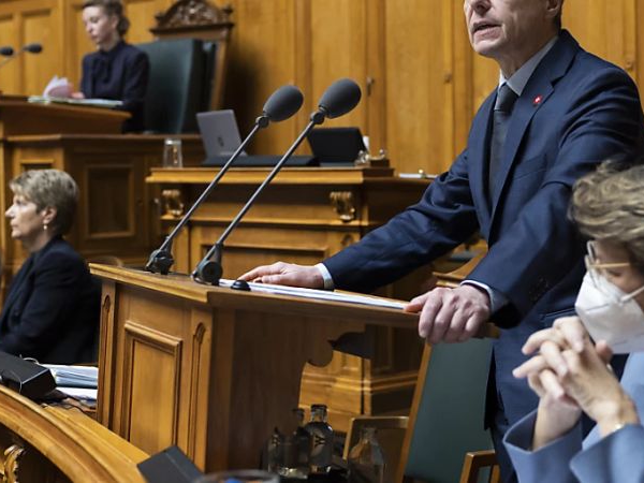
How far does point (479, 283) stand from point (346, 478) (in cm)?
37

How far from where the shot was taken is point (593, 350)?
5.00 ft

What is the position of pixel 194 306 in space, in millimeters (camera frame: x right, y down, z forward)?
(-192, 98, 1792)

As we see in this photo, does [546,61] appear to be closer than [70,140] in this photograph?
Yes

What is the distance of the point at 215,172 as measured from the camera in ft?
17.1

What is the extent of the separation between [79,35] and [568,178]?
6861mm

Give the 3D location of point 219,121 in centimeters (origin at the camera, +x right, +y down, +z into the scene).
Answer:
(-49, -58, 573)

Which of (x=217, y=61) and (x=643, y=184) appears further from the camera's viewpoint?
(x=217, y=61)

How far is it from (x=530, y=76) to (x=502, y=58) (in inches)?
2.5

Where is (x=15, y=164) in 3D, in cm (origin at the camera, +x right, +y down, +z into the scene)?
(-151, -38, 583)

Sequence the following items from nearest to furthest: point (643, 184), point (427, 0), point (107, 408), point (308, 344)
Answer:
point (643, 184) → point (308, 344) → point (107, 408) → point (427, 0)

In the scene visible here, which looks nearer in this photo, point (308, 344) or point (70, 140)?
point (308, 344)

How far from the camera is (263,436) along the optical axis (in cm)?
180

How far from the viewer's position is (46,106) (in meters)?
5.96

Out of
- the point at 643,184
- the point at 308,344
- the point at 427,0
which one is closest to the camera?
the point at 643,184

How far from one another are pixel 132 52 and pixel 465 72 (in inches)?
76.2

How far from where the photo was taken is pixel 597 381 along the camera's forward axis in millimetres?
1508

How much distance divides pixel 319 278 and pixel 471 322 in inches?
20.2

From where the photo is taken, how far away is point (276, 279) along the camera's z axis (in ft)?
7.10

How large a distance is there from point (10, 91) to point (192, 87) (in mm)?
2440

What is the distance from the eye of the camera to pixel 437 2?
21.4ft

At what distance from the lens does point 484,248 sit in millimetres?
5683

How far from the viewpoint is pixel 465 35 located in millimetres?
6328
